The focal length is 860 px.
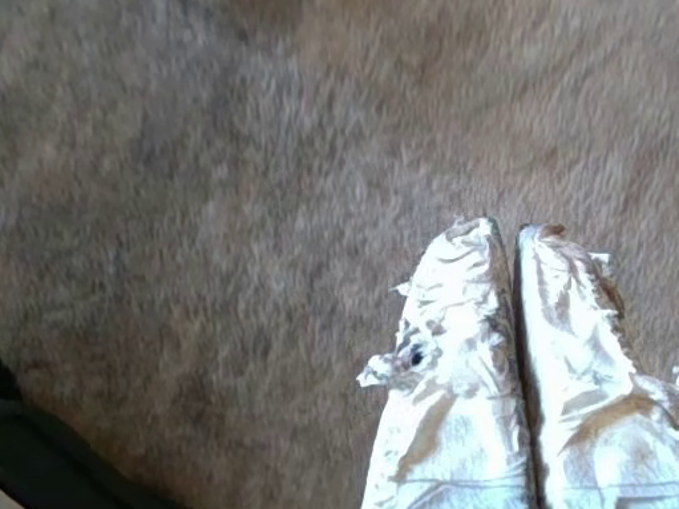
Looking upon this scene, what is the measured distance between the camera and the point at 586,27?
59.3 centimetres

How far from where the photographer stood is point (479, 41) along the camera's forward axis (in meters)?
0.603

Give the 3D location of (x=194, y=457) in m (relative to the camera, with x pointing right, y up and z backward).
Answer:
(-0.106, -0.151, -0.642)

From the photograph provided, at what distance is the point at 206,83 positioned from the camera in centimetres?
62.9

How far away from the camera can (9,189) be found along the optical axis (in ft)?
2.134

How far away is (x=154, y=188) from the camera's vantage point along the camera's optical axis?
63.7 centimetres

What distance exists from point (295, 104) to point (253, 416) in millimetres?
228

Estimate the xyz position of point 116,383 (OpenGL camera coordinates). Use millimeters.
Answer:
(-163, -96, -647)

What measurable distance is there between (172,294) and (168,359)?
0.048 meters

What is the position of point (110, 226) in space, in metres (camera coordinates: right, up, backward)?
(-0.163, 0.019, -0.642)

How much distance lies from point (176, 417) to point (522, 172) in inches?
12.20

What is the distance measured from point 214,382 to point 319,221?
141 millimetres

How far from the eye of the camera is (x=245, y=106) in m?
0.626

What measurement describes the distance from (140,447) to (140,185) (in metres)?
0.192

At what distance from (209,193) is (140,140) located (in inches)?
2.43

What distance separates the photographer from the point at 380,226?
0.617 m

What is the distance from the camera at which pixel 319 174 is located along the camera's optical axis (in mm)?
621

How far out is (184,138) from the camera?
633 millimetres
